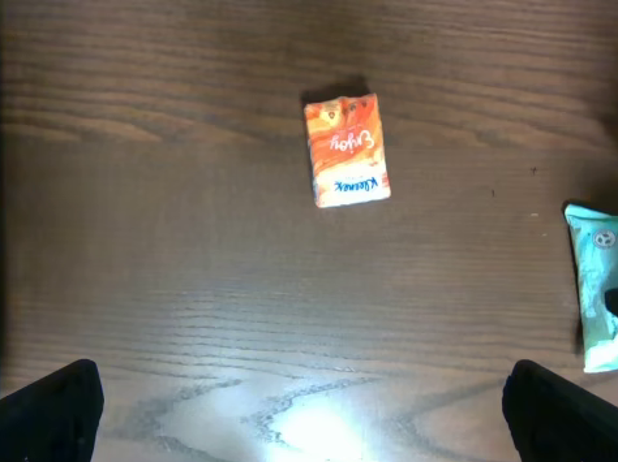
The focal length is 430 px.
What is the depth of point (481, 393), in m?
0.34
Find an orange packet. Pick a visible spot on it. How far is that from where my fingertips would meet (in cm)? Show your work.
Where the fingertips would meet: at (298, 384), depth ≈ 9.5 cm
Orange packet: at (343, 119), depth ≈ 29.5 cm
Forward = object depth − fingertip depth = 29.5 − 9.5 = 20.0 cm
Right of the fingertips ≈ 2.9 cm
Down from the fingertips ≈ -11.4 cm
Straight-line distance = √(forward² + right² + down²) = √(20.0² + 2.9² + (-11.4)²) = 23.2 cm
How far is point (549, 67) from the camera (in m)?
0.33
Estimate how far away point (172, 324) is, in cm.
32.2
